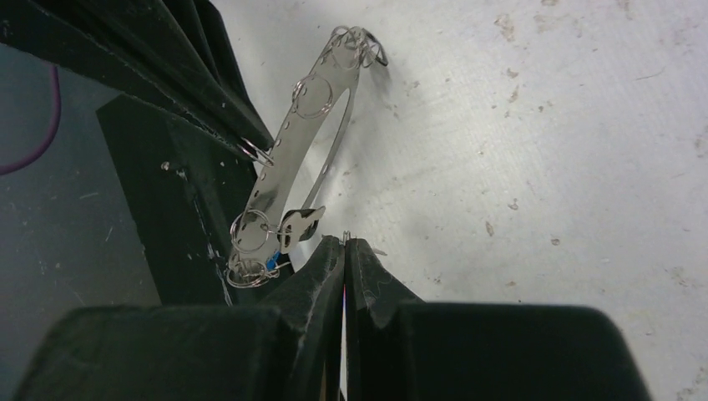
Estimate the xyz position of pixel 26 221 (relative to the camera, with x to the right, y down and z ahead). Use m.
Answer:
(-0.350, 0.024, 0.386)

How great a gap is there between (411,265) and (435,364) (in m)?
0.253

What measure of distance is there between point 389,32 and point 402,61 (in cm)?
2.6

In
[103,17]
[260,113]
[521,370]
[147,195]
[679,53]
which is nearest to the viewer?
[521,370]

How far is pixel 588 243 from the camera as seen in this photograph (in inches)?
9.73

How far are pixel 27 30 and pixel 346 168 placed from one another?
206 mm

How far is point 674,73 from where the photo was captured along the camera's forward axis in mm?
235

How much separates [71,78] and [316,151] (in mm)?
284

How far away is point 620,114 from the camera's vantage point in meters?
0.243

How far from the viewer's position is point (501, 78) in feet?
0.862

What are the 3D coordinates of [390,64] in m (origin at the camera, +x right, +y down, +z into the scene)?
(0.031, -0.106, 0.285)

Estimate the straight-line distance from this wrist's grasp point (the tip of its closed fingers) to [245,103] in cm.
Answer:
8.6

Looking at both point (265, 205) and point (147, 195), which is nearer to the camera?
point (265, 205)

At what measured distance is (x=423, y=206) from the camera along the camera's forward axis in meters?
0.277

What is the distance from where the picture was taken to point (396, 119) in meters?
0.283

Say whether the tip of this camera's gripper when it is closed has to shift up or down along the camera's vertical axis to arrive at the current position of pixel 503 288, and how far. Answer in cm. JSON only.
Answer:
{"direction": "down", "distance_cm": 4.6}

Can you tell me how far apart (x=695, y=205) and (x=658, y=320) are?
7.9 centimetres

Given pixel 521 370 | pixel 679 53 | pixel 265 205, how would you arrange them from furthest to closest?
pixel 679 53 → pixel 265 205 → pixel 521 370

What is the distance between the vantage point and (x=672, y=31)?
0.236 meters

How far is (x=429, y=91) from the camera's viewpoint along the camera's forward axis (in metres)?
0.276

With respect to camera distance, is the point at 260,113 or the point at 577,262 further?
the point at 260,113

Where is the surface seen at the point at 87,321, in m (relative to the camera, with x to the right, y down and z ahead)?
(-0.025, 0.011, 0.033)

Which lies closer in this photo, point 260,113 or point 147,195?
point 260,113

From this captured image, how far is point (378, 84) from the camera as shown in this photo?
28.7 centimetres

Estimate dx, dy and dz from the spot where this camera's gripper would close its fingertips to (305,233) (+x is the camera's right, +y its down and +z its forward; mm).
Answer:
(-28, 5, 98)

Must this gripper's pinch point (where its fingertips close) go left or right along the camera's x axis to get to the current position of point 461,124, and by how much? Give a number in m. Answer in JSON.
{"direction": "right", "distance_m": 0.085}

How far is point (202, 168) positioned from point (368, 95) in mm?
163
